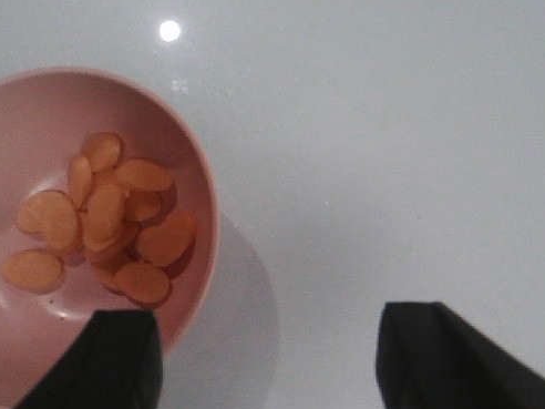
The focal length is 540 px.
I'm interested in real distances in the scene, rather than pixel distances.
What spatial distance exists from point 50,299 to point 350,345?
0.141 m

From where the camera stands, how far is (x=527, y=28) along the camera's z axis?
10.94 inches

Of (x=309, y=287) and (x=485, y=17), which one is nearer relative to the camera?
(x=309, y=287)

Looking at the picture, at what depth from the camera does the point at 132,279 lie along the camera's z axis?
0.247 m

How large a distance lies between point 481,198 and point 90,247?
0.607 ft

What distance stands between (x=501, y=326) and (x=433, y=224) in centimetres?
5.4

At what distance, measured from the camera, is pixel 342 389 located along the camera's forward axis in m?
0.251

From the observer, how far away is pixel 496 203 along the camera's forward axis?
26.2cm

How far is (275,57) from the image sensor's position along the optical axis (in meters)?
0.283

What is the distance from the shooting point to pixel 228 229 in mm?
266

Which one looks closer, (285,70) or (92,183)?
(92,183)

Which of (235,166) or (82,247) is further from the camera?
(235,166)

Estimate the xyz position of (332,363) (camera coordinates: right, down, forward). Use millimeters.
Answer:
(28, 73, 253)

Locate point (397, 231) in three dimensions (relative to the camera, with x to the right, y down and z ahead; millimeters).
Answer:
(60, 13, 262)

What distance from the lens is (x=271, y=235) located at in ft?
0.870

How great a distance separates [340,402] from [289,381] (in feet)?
0.081

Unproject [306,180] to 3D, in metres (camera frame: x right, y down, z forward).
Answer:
(0.017, -0.012, 0.270)

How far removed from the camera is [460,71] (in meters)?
0.275

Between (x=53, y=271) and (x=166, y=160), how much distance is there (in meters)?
0.072

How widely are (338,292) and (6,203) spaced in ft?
0.528

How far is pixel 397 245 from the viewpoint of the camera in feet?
0.857
